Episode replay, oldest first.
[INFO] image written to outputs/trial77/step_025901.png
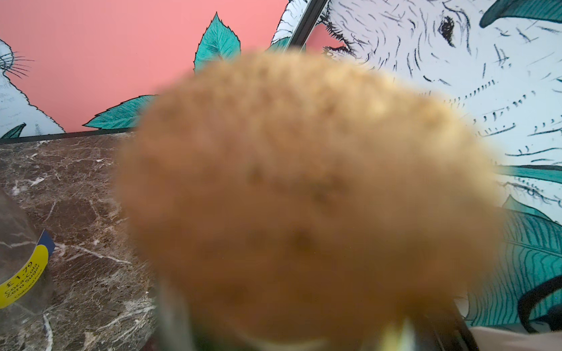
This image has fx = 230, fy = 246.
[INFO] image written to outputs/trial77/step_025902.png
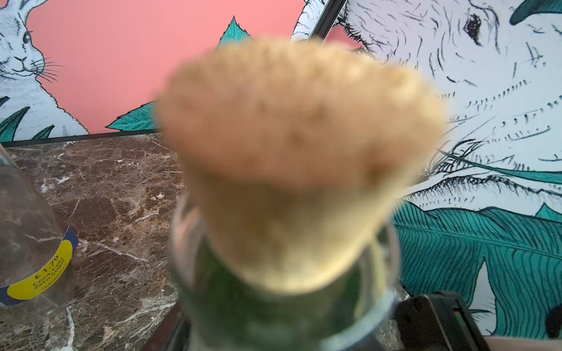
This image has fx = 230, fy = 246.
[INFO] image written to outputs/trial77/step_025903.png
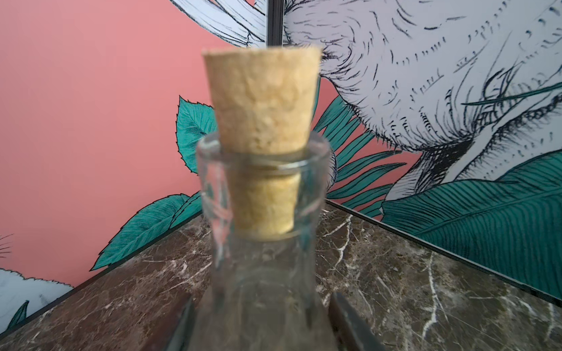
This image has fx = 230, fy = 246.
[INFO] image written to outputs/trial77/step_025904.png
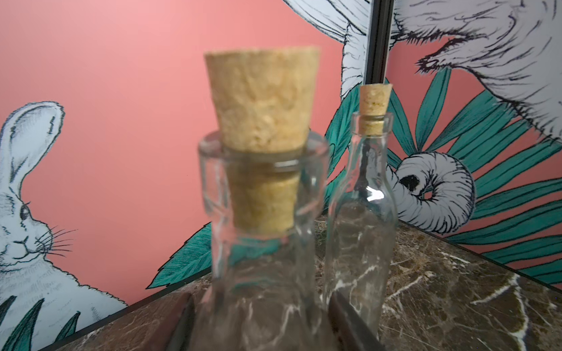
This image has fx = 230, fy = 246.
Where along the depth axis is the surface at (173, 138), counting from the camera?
Approximately 32.9 centimeters.
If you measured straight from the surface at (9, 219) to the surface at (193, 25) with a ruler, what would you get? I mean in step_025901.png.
Approximately 46.6 centimeters.
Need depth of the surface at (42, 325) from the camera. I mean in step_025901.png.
Approximately 25.2 centimeters.
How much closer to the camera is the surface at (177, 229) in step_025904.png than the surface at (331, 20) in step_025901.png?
29.8 centimeters.
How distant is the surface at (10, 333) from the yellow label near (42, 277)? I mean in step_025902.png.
Approximately 12.9 centimeters.
